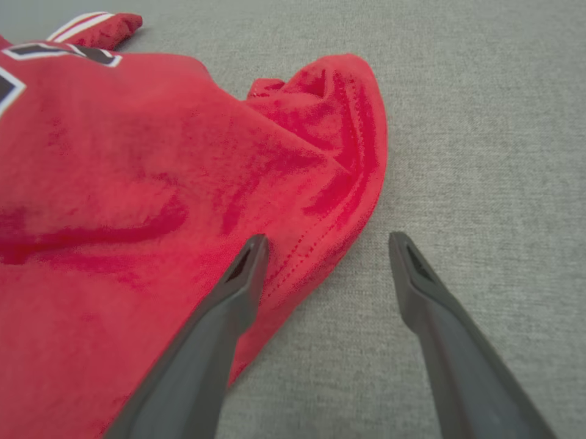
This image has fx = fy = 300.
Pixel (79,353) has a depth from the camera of 11 cm.
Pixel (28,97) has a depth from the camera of 12 cm.
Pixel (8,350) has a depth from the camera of 12 cm.
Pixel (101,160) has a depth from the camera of 12 cm.
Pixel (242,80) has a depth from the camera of 18 cm.
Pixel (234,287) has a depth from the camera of 8 cm.
